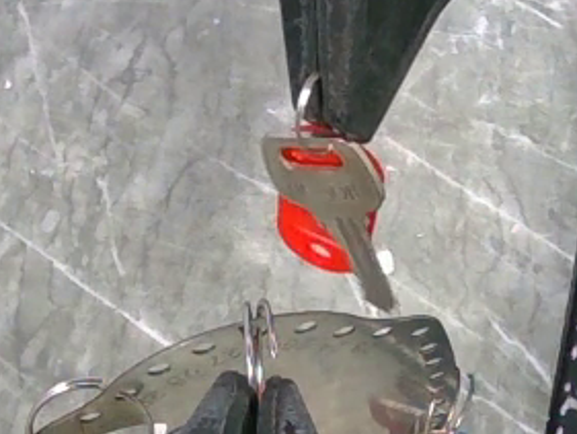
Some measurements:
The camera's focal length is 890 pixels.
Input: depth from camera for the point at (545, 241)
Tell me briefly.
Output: Approximately 35.1 cm.
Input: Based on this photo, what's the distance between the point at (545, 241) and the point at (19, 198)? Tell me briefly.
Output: Looks like 21.2 cm.
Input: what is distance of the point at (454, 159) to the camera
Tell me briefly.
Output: I'd estimate 37.1 cm.
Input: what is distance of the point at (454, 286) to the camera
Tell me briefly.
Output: The camera is 34.2 cm from the point at (454, 286).
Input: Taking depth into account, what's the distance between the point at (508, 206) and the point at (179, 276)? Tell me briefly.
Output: approx 13.5 cm
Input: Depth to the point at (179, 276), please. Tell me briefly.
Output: Depth: 34.5 cm.
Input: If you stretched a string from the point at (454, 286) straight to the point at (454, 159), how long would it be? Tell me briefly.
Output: ~5.9 cm
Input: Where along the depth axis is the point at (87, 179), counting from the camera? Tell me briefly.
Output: The point at (87, 179) sits about 36.8 cm away.
